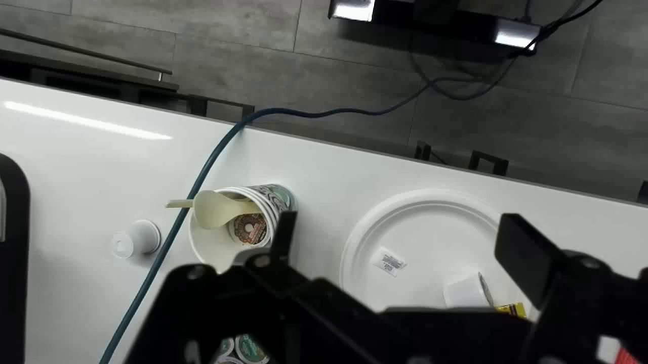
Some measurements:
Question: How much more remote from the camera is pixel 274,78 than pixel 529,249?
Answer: The depth gap between pixel 529,249 and the farther pixel 274,78 is 1281 millimetres.

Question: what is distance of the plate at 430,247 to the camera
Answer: The distance between the lens and the plate at 430,247 is 461 millimetres.

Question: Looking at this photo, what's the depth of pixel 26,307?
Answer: From where the picture was taken, pixel 26,307 is about 606 millimetres away.

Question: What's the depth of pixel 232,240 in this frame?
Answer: Seen from the camera, pixel 232,240 lies at a depth of 433 millimetres.

